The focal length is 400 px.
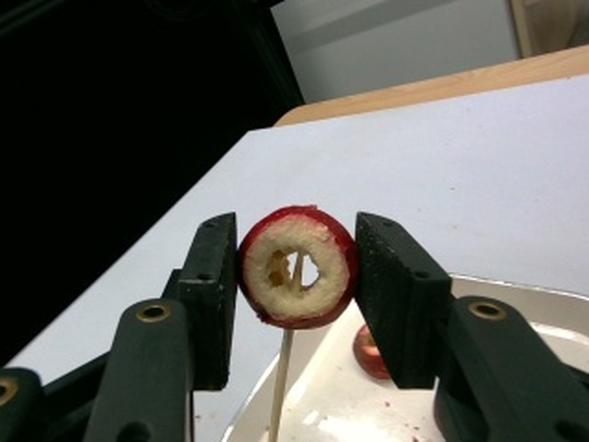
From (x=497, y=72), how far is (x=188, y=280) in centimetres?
45.4

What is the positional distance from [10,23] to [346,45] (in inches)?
43.10

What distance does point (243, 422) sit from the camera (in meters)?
0.209

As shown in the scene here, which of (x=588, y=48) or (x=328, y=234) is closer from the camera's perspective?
(x=328, y=234)

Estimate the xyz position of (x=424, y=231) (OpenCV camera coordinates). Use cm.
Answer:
(8.6, 0.7, 27.6)

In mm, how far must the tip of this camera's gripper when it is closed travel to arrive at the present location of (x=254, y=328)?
184

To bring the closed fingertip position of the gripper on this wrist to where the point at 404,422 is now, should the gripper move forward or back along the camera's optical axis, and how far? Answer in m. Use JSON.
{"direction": "forward", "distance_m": 0.072}

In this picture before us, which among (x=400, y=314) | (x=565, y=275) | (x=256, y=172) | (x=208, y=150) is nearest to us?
(x=400, y=314)

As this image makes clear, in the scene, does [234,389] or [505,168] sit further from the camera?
[505,168]

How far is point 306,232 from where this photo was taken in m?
0.084

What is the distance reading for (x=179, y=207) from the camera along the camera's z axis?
517mm

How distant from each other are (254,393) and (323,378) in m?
0.038

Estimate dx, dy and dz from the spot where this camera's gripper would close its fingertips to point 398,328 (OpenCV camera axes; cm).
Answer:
(2.0, 1.2, -3.5)

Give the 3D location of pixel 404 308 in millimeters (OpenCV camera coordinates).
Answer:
(20, 16, 76)

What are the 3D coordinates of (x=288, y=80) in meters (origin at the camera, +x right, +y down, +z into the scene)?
(-0.026, -0.506, 1.439)

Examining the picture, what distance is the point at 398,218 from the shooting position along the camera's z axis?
299mm

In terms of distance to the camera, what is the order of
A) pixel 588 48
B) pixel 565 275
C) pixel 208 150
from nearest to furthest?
pixel 565 275 → pixel 588 48 → pixel 208 150

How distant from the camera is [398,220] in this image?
0.298 meters

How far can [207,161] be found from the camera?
135.8 centimetres

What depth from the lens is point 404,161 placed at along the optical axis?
13.87 inches

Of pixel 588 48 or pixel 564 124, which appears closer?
pixel 564 124

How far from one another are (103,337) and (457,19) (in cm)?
139.0

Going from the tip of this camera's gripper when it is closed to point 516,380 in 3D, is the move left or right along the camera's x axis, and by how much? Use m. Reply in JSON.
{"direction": "right", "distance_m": 0.030}

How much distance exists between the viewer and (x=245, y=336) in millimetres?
280

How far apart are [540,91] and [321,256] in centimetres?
33.3

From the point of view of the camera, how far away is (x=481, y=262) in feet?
0.775

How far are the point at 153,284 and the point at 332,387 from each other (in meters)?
0.243
